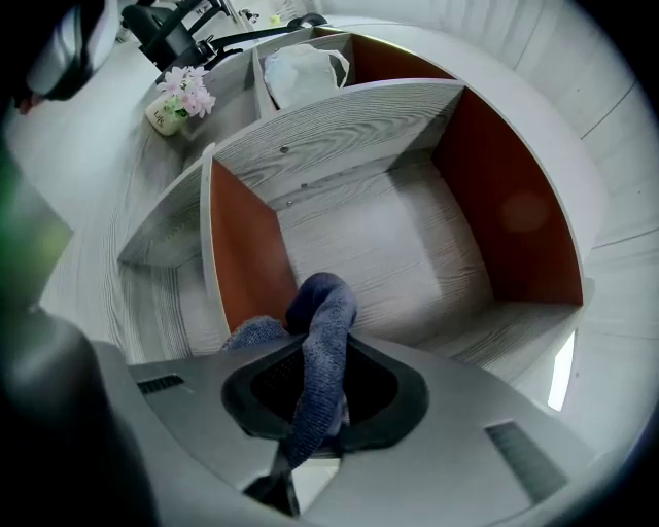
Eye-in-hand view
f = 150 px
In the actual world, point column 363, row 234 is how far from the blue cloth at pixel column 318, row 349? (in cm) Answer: 16.3 cm
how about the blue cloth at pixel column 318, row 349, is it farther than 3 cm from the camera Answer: yes
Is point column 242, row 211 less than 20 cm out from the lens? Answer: yes
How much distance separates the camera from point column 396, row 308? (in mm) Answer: 182 mm
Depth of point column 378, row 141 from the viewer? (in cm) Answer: 15.4 cm
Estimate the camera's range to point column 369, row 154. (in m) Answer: 0.173 m
